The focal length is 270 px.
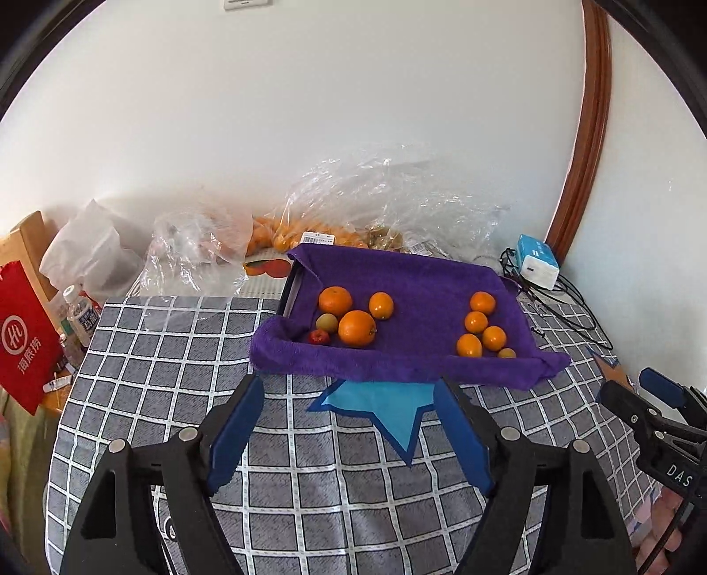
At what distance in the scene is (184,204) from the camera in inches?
18.23

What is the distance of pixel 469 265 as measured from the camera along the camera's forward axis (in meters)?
0.426

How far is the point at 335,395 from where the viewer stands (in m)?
0.265

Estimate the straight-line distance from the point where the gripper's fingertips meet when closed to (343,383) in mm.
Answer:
153

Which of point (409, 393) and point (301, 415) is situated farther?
point (409, 393)

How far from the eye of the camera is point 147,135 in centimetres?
35.2

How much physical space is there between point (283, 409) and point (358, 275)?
23.8cm

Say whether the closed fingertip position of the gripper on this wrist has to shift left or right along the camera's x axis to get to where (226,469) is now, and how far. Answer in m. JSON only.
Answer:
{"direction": "left", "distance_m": 0.037}

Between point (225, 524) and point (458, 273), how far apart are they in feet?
1.506

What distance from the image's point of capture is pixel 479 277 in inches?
16.82

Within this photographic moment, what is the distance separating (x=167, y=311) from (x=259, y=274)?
15.6cm

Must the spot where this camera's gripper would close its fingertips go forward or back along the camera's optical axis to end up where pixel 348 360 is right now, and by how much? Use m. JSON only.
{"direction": "forward", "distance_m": 0.136}

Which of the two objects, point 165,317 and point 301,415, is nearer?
point 301,415

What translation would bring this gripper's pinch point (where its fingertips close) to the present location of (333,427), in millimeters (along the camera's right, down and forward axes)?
(-15, 76, 103)

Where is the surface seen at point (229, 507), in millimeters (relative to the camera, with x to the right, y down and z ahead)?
(-99, 164, 163)

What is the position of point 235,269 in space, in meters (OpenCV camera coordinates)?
(-0.151, -0.051, 0.337)

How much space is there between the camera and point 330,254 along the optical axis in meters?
0.411

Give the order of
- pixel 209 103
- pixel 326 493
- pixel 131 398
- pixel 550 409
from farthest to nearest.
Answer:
pixel 209 103 → pixel 550 409 → pixel 131 398 → pixel 326 493

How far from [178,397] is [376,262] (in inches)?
13.14

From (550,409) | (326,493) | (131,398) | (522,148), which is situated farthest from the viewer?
(522,148)

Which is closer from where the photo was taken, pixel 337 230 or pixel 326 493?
pixel 326 493

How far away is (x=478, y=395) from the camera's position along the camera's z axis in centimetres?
27.9

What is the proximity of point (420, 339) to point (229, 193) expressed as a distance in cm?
44.4

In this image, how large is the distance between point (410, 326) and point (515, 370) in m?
0.148

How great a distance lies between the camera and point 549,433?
0.235 meters

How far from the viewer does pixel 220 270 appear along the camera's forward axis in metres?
0.348

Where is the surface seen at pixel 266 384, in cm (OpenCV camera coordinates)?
(-8.5, 7.9, 26.4)
